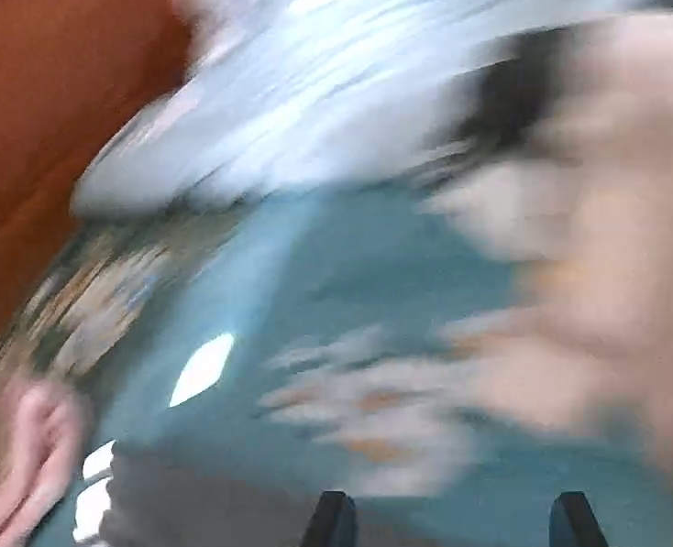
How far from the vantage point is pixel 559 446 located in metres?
0.262

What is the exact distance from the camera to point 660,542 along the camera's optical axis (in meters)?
0.197

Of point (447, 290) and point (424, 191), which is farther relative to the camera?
point (424, 191)

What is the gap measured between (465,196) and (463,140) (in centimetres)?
5.0

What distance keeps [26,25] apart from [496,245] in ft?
3.382

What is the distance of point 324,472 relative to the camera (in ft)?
1.090

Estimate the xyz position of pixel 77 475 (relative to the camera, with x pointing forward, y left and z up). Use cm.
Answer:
(45.5, 24.6, -17.1)

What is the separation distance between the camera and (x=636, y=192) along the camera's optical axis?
289 millimetres

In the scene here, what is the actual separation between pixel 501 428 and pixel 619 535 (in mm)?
93

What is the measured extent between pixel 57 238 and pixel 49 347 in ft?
1.205

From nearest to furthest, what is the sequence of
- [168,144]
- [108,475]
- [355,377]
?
[355,377] < [108,475] < [168,144]

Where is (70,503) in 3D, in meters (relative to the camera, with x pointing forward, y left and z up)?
(0.432, 0.247, -0.190)

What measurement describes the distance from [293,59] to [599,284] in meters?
0.636

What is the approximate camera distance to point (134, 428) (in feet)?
1.520

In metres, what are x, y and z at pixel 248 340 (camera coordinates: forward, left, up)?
(0.475, 0.075, -0.055)

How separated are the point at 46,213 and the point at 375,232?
2.478 feet

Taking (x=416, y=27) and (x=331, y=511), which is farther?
(x=416, y=27)

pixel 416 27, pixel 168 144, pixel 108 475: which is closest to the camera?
pixel 108 475

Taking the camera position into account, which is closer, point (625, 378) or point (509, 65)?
point (625, 378)

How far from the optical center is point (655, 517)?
0.207 m

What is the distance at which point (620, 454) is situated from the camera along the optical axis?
0.240 meters

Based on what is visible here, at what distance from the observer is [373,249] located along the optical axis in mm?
483

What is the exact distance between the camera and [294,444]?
0.362 meters
